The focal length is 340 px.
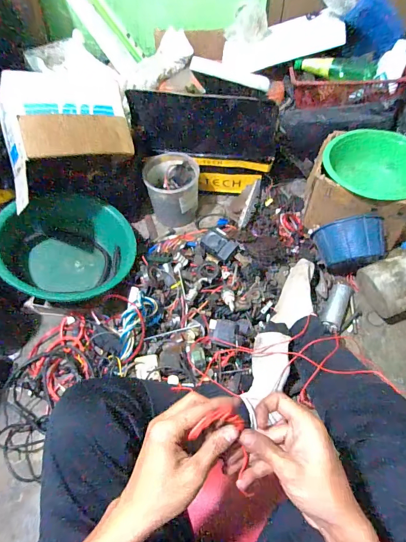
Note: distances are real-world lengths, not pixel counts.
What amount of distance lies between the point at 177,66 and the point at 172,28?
11.9 centimetres

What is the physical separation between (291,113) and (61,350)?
97.0cm

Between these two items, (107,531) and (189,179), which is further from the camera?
(189,179)

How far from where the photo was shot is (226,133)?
1.044m

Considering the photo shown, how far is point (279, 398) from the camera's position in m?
0.349

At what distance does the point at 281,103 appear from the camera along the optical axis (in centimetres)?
106.0

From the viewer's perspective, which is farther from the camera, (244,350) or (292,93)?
(292,93)

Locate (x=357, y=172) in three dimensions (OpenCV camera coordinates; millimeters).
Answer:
(463, -295, 1040)

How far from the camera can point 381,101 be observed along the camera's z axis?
103.0cm

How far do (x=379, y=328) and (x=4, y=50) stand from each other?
1251mm

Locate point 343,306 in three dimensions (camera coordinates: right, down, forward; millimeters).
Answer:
(368, 96, 893)

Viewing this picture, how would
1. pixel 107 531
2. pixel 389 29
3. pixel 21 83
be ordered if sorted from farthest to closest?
pixel 389 29 > pixel 21 83 > pixel 107 531

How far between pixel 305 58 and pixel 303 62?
0.011 metres

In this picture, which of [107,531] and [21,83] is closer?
[107,531]

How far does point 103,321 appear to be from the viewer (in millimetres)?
878

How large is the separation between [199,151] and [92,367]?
2.344ft

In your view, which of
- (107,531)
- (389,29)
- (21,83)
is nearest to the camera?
(107,531)

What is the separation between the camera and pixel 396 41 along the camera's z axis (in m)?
0.975

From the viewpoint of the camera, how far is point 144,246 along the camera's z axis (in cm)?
104.7

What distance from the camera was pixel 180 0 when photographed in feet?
3.506

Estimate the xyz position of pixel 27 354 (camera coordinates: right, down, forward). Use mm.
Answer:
(-468, 221, 869)

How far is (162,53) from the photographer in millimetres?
1093

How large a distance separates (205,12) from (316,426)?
4.023ft
